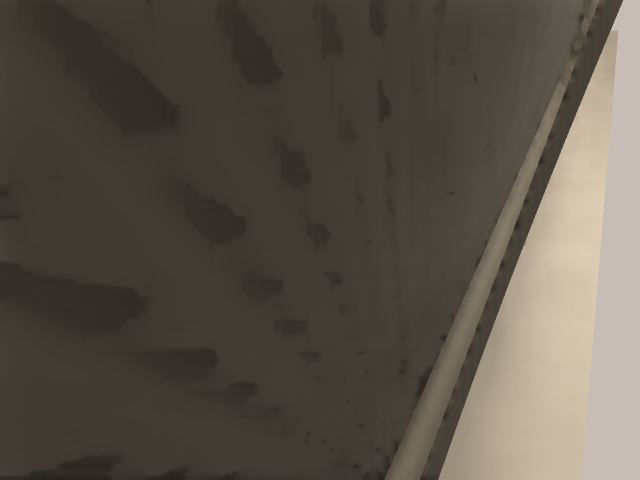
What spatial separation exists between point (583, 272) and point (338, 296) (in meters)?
1.405

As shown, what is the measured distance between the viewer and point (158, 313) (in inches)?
3.02

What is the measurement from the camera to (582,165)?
148.8 centimetres

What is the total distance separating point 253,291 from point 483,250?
1323 mm

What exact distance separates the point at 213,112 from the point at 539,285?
4.534ft

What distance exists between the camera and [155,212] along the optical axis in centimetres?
6.8

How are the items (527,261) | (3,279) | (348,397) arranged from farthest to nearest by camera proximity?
1. (527,261)
2. (348,397)
3. (3,279)

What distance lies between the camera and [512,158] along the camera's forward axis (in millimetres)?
907

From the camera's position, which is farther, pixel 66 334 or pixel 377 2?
pixel 377 2

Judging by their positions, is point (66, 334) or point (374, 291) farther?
point (374, 291)

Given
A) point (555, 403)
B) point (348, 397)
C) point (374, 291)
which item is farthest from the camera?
point (555, 403)

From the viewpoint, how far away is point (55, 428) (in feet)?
0.212

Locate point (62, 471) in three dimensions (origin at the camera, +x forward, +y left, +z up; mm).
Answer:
(69, 76, -68)

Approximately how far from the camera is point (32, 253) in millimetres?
53

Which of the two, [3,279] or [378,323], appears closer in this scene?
[3,279]

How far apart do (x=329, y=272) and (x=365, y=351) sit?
0.141 meters

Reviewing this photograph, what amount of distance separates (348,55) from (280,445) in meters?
0.239

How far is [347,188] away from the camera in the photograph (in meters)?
0.137

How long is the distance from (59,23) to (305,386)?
0.195 m

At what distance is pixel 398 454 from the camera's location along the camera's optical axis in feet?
2.432

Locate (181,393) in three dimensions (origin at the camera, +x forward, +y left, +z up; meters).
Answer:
(0.092, 0.054, -0.060)

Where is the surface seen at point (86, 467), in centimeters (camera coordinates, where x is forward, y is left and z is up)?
(7.3, 7.4, -7.2)

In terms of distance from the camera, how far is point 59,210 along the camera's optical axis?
2.12 inches
